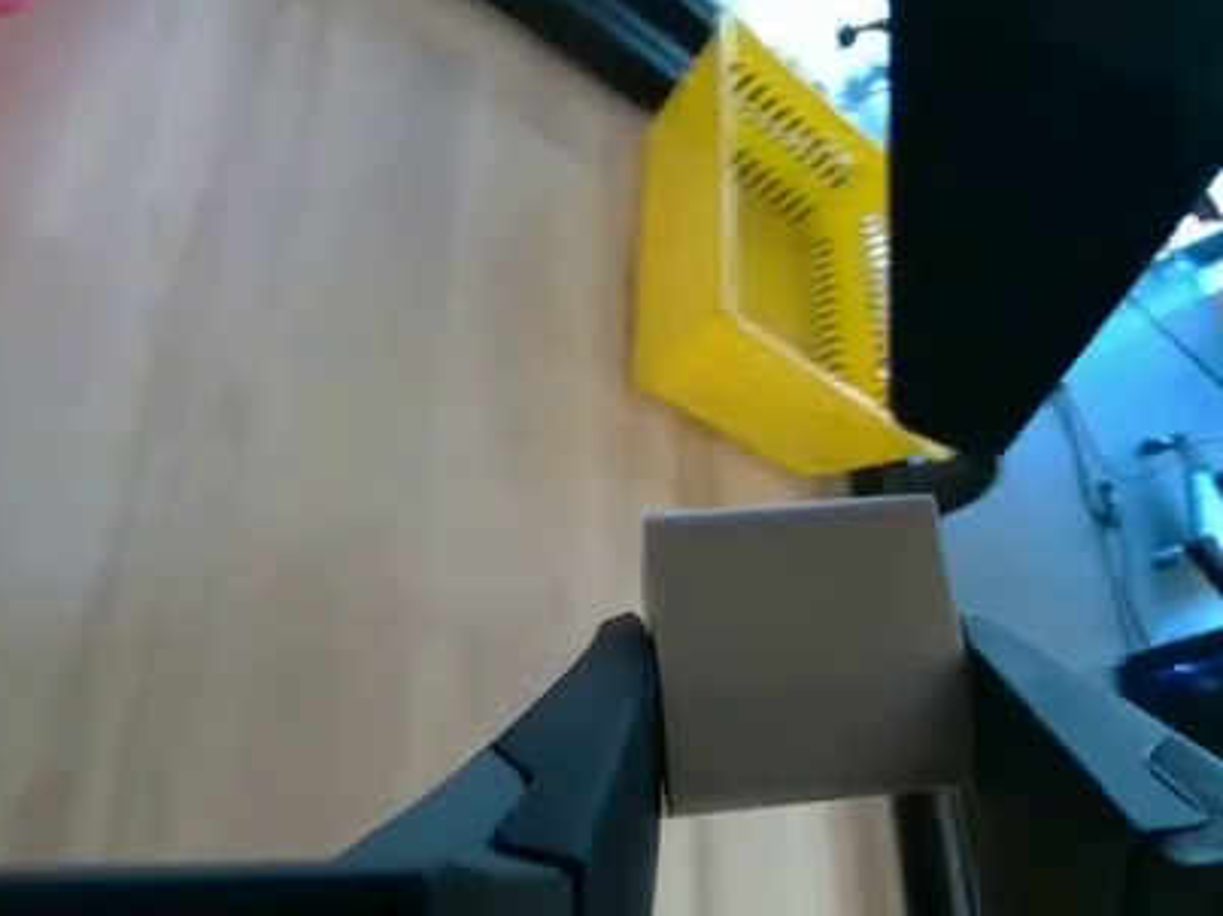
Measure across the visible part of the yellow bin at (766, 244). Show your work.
Physical size ≈ 16.1 cm
Opposite edges: (716, 30), (796, 472)
Apparent size = √((796 − 716)² + (472 − 30)²) = 449 px
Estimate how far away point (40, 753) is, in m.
0.175
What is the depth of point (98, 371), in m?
0.207
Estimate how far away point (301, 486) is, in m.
0.231
